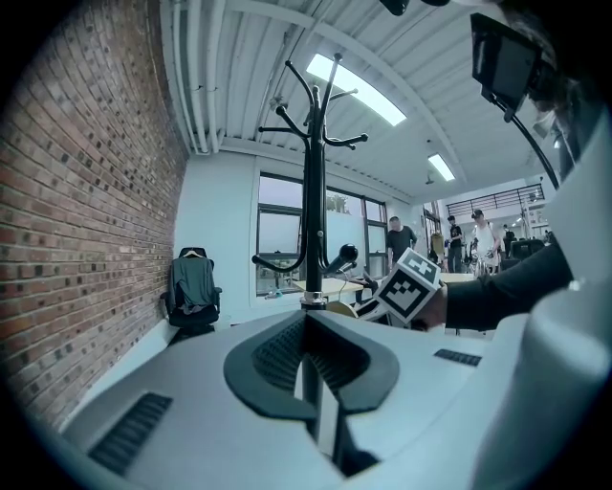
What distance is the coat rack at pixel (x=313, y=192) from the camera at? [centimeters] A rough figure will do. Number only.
30

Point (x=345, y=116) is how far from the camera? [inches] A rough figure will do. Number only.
63

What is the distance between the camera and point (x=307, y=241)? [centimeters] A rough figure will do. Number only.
29

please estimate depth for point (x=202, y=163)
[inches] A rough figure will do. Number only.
68

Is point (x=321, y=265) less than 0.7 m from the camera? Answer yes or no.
yes

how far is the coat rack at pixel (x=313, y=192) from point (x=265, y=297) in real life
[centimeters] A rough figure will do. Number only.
232

